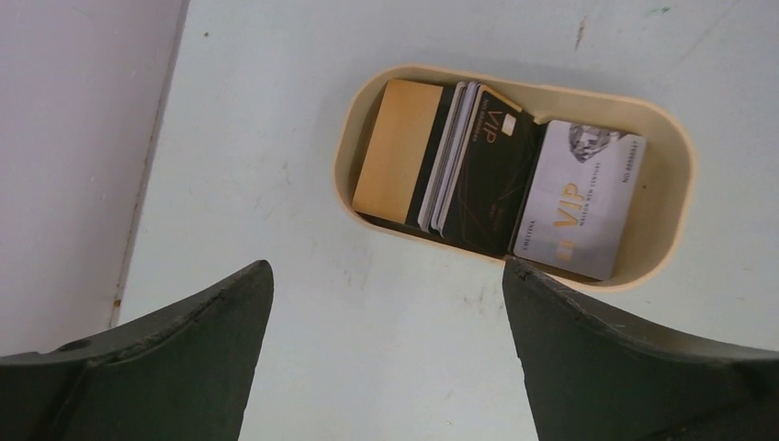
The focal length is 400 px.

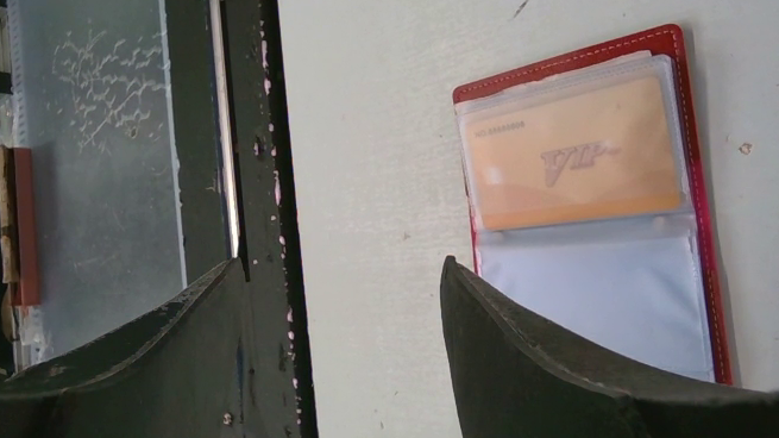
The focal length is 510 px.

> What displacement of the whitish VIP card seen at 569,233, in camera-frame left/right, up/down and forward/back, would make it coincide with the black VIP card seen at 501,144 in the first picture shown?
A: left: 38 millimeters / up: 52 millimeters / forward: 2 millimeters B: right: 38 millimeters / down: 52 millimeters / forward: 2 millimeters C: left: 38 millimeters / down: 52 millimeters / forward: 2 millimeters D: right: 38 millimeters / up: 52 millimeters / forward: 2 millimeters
A: left: 38 millimeters / up: 52 millimeters / forward: 2 millimeters
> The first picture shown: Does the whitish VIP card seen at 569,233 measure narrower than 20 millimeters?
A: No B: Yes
A: No
